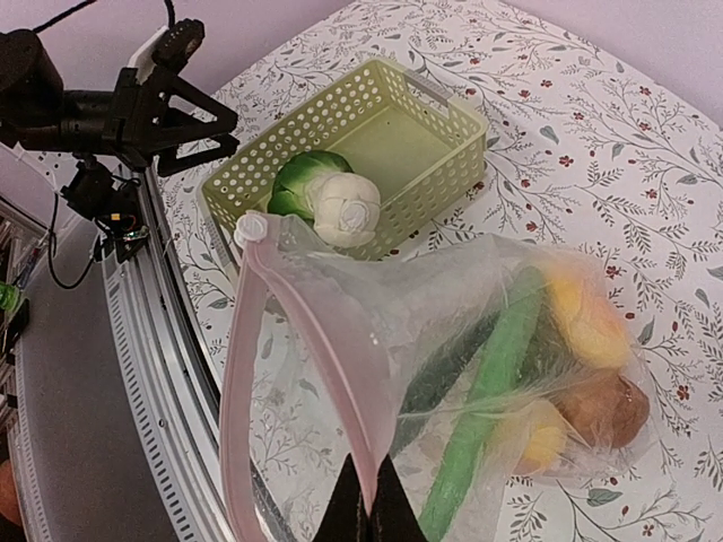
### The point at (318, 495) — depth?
13 in

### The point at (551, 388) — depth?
10 in

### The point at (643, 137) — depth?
14 in

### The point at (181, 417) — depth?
16 in

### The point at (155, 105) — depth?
9 in

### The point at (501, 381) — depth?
10 in

